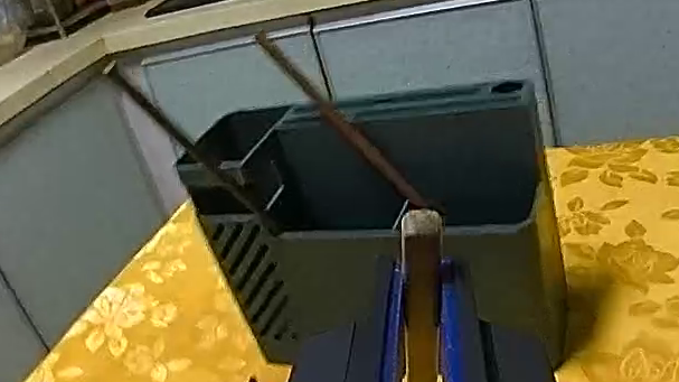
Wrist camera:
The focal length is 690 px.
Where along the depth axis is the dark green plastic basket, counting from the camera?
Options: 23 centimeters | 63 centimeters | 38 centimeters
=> 38 centimeters
